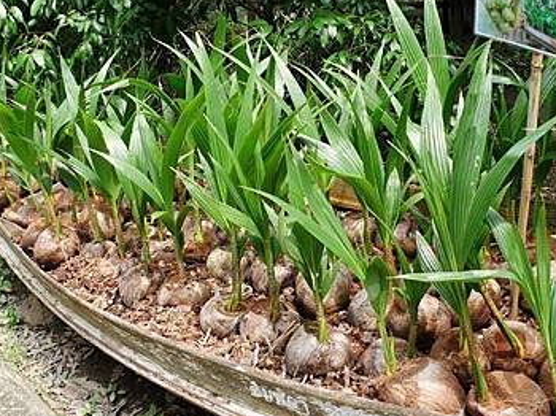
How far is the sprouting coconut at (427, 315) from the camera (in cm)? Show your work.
Edge pixels: (388, 318), (452, 318)
True span ~ 12.7 cm
Span in the image = 452 - 388 = 64 px
Focal length ~ 820 px
Depth = focal length * true span / span in the image = 820 * 12.7 / 64 = 162.7 cm
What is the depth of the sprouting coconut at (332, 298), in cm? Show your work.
Edge pixels: (294, 290), (352, 290)
True span ~ 12.8 cm
Span in the image = 352 - 294 = 58 px
Depth = focal length * true span / span in the image = 820 * 12.8 / 58 = 181.0 cm
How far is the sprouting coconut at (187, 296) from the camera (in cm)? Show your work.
Edge pixels: (157, 291), (211, 296)
True span ~ 12.5 cm
Span in the image = sqrt((211 - 157)**2 + (296 - 291)**2) = 54 px
Depth = focal length * true span / span in the image = 820 * 12.5 / 54 = 189.8 cm
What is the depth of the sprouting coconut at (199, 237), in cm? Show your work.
Edge pixels: (199, 216), (199, 260)
True span ~ 11.5 cm
Span in the image = 260 - 216 = 44 px
Depth = focal length * true span / span in the image = 820 * 11.5 / 44 = 214.3 cm
